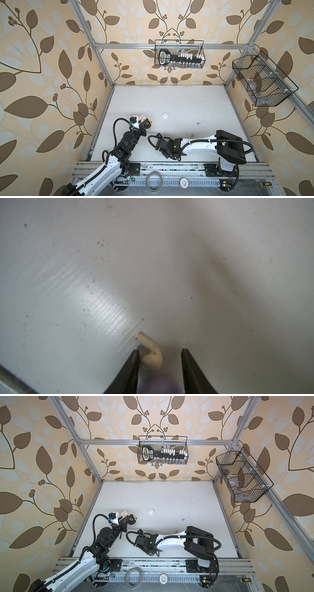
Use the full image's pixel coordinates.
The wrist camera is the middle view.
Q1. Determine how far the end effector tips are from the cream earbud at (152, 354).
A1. 7 mm, roughly.

